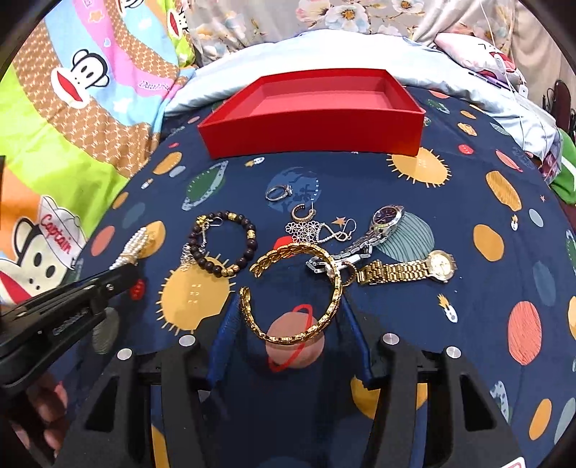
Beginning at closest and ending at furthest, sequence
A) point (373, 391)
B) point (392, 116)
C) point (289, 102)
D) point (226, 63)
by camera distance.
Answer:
1. point (373, 391)
2. point (392, 116)
3. point (289, 102)
4. point (226, 63)

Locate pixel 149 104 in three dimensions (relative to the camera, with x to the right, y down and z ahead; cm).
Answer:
(-36.5, -36.0, 41.3)

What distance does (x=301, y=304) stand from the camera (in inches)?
5.31

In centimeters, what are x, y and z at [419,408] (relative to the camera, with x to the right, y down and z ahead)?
(7.1, 9.1, 8.1)

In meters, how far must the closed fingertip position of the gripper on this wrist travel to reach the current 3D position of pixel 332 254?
0.046

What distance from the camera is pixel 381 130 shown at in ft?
0.588

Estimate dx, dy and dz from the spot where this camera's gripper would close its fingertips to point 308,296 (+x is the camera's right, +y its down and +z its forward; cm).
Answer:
(1.1, -0.3, 0.8)

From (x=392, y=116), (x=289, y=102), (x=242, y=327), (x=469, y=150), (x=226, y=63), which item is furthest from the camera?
(x=226, y=63)

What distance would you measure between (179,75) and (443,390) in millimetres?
943

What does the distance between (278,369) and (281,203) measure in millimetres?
129

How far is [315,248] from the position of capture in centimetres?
13.8

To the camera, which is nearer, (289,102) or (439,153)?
(439,153)

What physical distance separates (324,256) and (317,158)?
0.397 ft

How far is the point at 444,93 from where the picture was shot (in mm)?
309

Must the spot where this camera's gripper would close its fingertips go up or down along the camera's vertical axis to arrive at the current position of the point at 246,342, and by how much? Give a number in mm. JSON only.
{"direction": "down", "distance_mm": 25}

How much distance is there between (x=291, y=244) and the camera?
0.465ft

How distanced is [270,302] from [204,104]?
1.604 ft

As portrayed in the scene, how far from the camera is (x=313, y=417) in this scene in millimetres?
93

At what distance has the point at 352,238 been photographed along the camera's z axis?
156 millimetres

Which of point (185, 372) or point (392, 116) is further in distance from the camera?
point (392, 116)

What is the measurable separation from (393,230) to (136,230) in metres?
0.256

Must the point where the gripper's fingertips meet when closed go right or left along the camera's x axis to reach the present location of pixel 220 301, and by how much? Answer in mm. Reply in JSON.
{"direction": "left", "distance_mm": 49}

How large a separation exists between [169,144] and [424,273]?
1.407 feet

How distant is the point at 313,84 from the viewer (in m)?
0.339

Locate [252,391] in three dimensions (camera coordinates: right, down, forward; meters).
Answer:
(-0.021, 0.086, 0.107)

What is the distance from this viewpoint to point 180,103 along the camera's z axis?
409mm

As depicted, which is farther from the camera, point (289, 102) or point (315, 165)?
point (289, 102)
